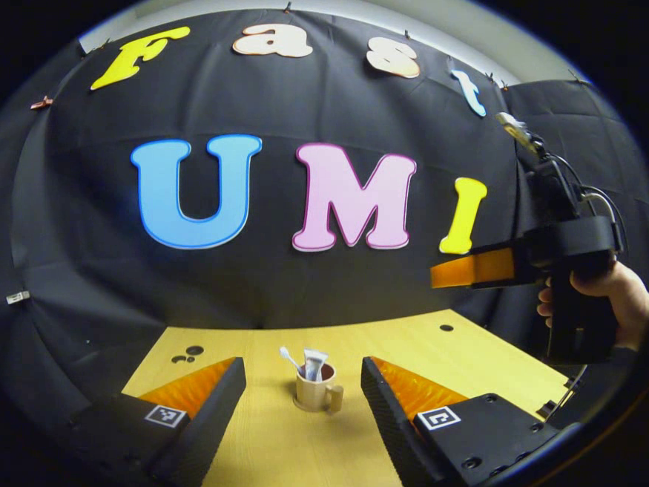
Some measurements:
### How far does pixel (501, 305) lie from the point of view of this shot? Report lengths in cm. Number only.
83.9

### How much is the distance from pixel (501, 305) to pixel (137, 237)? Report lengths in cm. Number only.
140.0

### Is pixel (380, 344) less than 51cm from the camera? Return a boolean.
False

